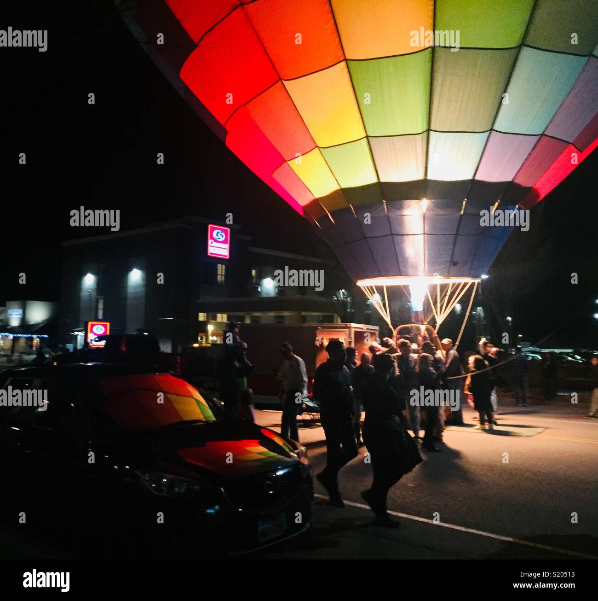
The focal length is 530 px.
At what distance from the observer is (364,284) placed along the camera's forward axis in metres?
13.6

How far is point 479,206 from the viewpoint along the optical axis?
1116 centimetres

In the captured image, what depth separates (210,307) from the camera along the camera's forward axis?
123 ft

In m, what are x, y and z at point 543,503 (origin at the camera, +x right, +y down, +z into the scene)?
(2.78, 2.30, 6.05)

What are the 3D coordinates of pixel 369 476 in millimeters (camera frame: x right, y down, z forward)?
(974, 2423, 7336)

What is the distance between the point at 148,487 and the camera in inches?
153

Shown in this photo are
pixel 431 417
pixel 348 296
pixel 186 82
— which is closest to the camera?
pixel 431 417

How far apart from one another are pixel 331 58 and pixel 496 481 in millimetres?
7472

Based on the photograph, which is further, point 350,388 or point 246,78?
point 246,78

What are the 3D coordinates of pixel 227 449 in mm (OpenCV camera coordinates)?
(-604, 1267, 4523)

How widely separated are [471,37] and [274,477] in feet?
26.0

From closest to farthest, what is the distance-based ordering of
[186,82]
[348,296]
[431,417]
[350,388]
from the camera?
[350,388] → [431,417] → [186,82] → [348,296]

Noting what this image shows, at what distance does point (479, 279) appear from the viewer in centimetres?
1240

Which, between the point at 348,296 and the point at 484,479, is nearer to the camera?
the point at 484,479

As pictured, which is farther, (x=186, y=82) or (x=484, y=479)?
(x=186, y=82)

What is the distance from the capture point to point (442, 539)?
4.93m

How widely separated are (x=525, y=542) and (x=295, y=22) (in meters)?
8.36

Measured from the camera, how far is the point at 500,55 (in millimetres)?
9055

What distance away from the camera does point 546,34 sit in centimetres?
870

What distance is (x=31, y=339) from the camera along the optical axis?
2138 inches

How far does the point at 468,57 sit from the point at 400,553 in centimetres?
809

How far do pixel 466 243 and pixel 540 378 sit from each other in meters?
10.1

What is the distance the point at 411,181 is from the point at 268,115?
127 inches
